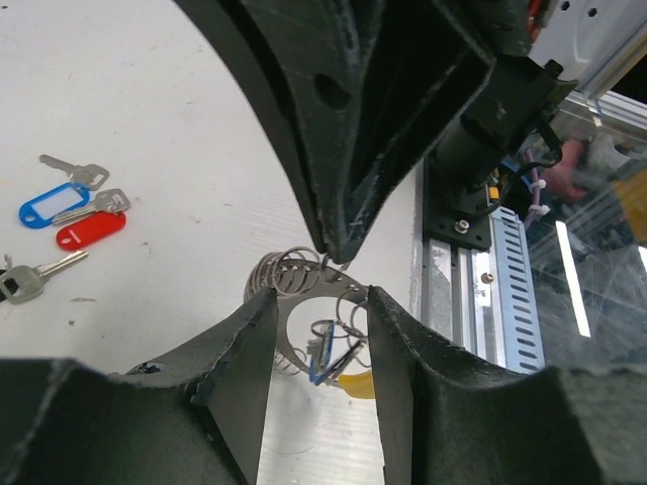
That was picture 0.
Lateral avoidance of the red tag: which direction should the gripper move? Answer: right
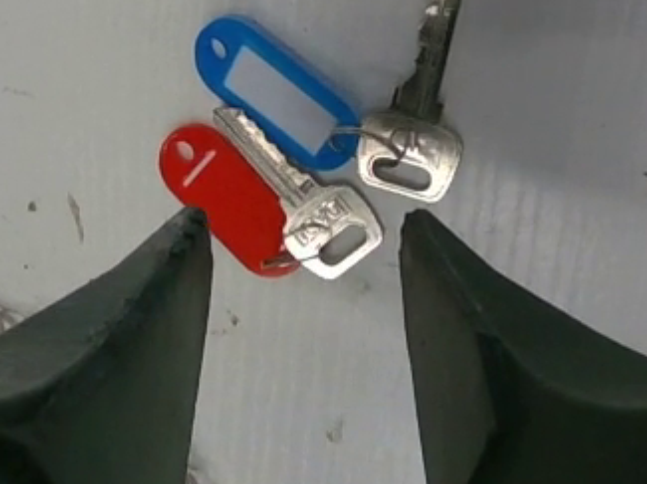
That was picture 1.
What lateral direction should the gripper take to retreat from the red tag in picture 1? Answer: right
